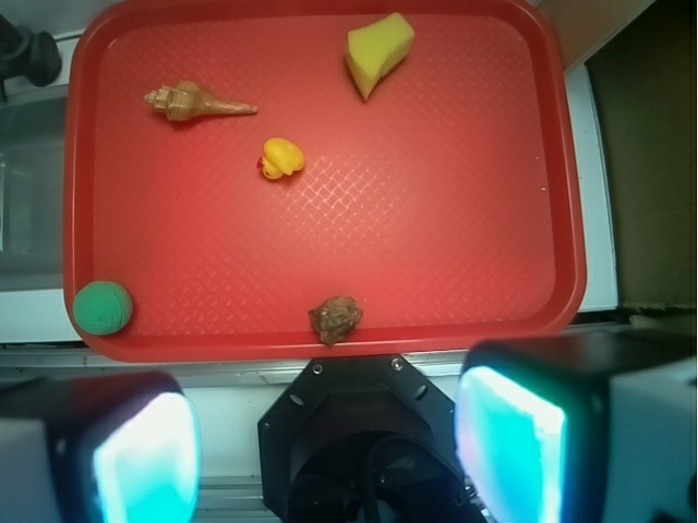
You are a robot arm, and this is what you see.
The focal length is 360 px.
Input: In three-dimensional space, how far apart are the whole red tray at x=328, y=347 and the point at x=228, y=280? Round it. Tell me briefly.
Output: ~9 cm
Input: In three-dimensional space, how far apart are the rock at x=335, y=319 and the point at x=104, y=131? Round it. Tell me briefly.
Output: ~24 cm
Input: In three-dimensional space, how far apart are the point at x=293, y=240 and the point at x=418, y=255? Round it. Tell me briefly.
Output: ~10 cm
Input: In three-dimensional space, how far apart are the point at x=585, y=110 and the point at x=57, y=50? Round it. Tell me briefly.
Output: ~47 cm
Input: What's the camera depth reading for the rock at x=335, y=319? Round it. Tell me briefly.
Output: Depth: 25 cm.
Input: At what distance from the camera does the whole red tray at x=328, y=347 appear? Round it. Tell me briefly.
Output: I'd say 26 cm.
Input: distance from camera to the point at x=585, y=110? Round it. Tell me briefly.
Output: Roughly 30 cm from the viewpoint.
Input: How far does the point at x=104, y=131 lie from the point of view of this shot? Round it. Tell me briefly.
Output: Roughly 28 cm.
